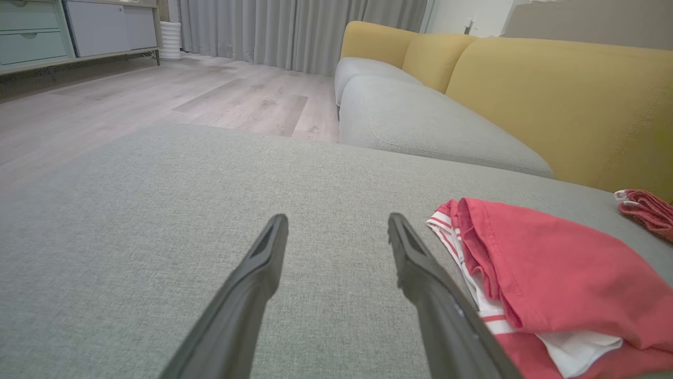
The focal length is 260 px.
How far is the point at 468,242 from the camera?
227mm

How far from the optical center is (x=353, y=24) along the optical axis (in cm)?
246.9

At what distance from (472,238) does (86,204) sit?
1.181ft

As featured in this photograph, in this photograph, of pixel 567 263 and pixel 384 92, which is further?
pixel 384 92

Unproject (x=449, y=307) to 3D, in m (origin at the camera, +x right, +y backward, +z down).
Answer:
(0.029, -0.065, 0.027)

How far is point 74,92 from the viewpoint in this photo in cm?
145.9

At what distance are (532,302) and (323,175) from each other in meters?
0.243

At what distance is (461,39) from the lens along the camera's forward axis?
152.6 cm

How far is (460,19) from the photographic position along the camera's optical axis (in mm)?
2122

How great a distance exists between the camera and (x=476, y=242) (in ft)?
0.741

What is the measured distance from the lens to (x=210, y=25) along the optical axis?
315.2 centimetres

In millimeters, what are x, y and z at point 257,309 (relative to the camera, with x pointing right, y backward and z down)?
(-23, -73, 31)

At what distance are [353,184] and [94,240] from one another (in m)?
0.254

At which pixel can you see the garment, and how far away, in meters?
(552, 274), 0.193 meters

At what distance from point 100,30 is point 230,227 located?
241.6 centimetres

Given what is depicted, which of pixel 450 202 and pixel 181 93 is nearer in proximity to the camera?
pixel 450 202

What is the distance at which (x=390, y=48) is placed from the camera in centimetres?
248.9

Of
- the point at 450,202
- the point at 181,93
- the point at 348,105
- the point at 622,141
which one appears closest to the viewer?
the point at 450,202
